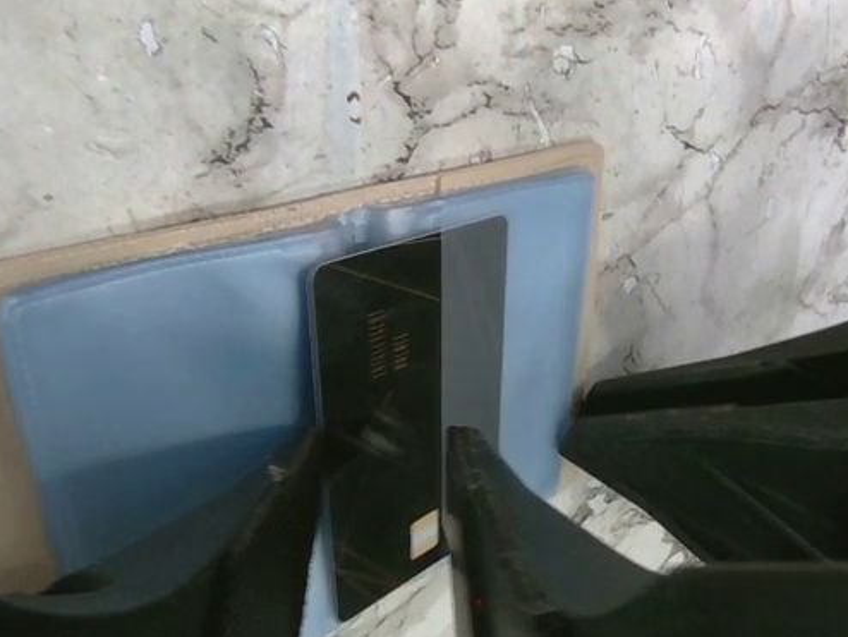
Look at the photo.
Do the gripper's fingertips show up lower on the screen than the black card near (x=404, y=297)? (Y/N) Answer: Y
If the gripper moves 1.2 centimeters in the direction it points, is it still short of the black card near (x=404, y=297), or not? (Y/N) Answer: Y
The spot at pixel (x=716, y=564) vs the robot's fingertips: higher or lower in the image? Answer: lower
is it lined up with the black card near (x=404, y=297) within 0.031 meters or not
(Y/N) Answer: Y
